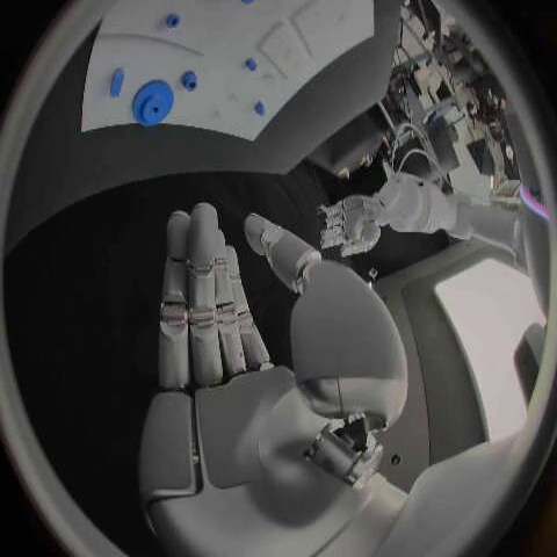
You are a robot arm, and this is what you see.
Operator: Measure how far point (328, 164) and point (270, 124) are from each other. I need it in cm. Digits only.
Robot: 128.3
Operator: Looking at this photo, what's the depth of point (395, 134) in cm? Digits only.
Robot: 78.2
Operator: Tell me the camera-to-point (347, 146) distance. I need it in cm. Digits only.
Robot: 118.7
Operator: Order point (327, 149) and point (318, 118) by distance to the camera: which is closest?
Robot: point (318, 118)
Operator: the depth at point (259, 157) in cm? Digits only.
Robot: 50.2
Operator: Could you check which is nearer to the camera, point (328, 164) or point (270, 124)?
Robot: point (270, 124)
